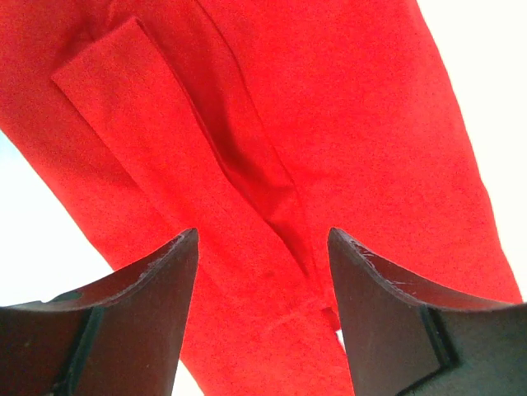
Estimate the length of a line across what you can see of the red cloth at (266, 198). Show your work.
Physical size ≈ 25.9 cm
Edges: (58, 198), (487, 198)
Apparent size = 487 - 58 = 429 px
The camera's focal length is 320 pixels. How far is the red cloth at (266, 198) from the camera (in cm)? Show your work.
Depth = focal length * physical size / apparent size = 320 * 25.9 / 429 = 19.3 cm
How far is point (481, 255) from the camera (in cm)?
21.6
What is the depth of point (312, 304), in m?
0.20
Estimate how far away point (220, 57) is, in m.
0.17
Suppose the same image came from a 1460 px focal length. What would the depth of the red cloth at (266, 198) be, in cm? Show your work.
Depth = focal length * physical size / apparent size = 1460 * 25.9 / 429 = 88.1 cm
